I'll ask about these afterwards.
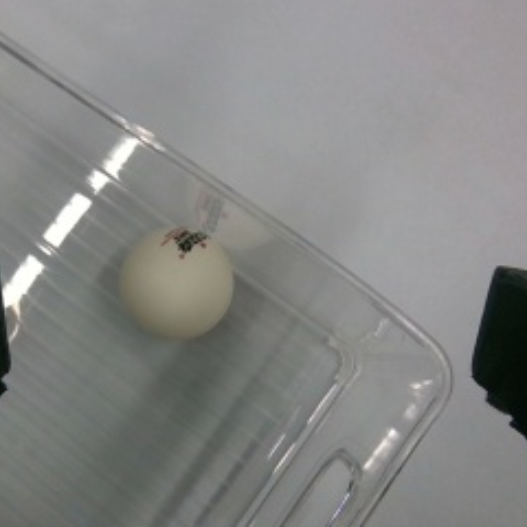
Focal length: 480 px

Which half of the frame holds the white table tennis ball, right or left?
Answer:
Left.
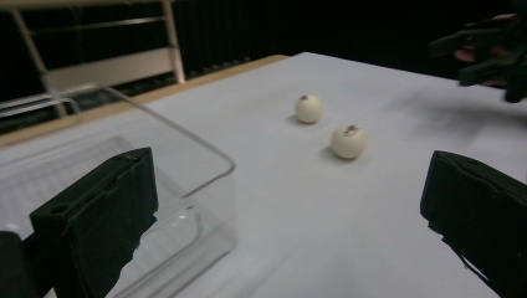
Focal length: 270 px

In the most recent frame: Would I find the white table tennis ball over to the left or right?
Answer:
Right.
